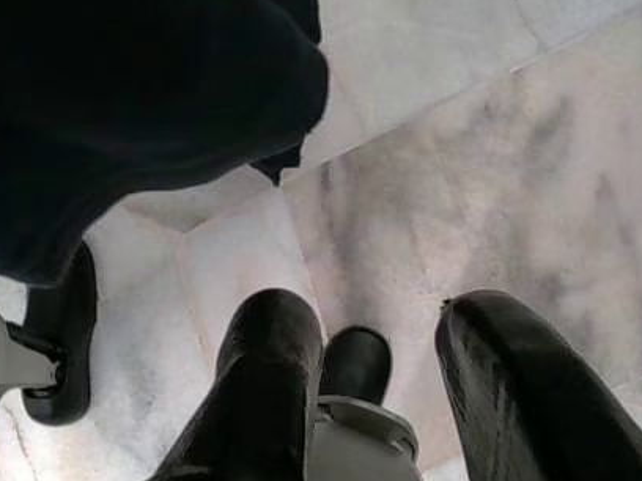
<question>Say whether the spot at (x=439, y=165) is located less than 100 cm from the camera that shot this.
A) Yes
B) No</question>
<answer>A)</answer>
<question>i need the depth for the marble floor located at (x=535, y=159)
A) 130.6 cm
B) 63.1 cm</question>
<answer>B)</answer>
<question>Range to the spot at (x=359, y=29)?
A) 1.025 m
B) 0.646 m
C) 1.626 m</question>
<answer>B)</answer>
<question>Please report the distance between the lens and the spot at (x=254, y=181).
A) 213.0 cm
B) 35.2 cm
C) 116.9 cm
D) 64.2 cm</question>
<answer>D)</answer>
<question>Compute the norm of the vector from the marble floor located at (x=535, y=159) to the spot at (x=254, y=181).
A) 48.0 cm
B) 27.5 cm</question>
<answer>B)</answer>
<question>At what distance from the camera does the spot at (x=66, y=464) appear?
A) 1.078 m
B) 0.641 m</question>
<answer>B)</answer>
